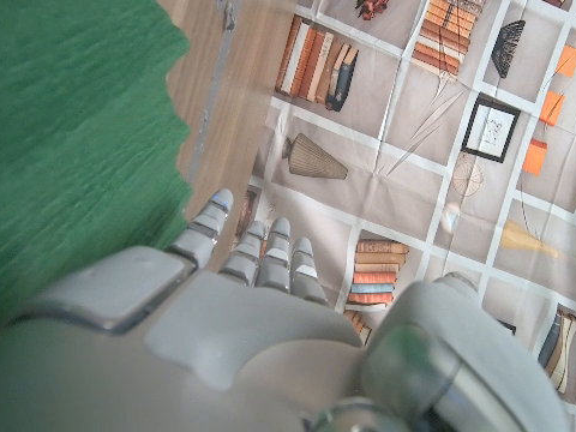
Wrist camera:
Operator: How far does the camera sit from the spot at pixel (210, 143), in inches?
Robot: 11.0 inches
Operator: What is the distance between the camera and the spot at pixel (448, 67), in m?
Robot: 0.519 metres
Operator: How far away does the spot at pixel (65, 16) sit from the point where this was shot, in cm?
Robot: 10.6 centimetres
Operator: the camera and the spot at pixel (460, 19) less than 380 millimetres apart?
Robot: no
